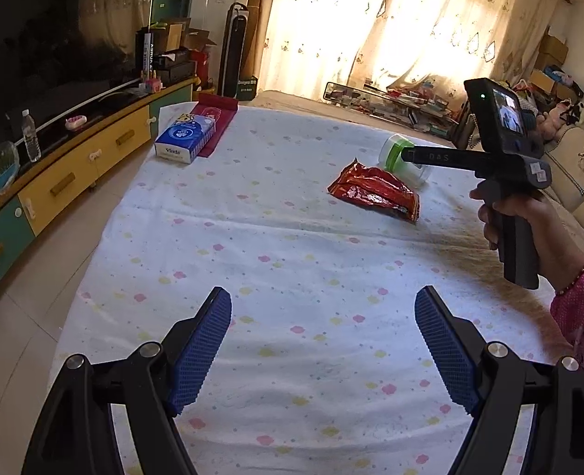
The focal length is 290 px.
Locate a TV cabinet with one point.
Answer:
[68, 174]

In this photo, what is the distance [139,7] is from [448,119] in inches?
106.38

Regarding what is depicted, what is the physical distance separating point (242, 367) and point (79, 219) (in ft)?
4.737

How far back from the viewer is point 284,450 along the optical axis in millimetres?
135

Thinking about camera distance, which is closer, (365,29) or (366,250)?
(366,250)

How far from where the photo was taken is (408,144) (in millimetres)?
362

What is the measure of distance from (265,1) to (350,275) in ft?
9.630

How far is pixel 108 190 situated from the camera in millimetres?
1318

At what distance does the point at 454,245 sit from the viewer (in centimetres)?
29.1

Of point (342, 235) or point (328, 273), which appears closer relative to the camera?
point (328, 273)

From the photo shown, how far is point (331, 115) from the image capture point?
212.3cm

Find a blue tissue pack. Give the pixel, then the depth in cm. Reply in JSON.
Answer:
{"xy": [186, 137], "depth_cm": 31.6}

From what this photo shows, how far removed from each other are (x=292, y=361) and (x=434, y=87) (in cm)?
294.8

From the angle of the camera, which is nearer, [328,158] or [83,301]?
[83,301]

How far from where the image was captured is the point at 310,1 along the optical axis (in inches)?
78.72

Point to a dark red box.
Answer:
(216, 114)

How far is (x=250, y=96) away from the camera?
2477 mm

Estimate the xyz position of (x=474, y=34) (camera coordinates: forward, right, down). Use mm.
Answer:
(1779, 1711, -1939)

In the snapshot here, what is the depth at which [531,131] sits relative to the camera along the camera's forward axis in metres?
1.577

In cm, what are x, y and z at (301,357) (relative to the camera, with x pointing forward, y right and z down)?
(18.2, 0.5, 8.2)

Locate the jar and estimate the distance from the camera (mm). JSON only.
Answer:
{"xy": [394, 149], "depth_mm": 364}
